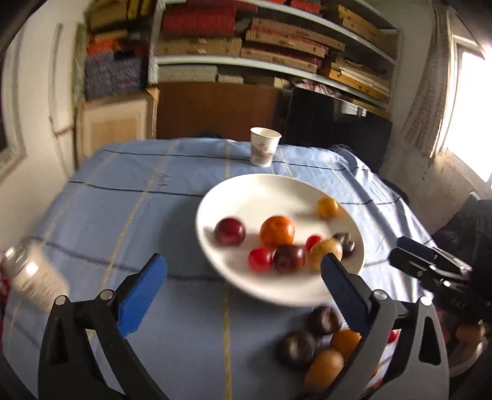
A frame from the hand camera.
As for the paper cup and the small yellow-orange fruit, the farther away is the paper cup.
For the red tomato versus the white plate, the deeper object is the white plate.
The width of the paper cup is 6 cm.
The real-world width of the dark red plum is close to 4 cm.
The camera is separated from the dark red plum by 24 cm.
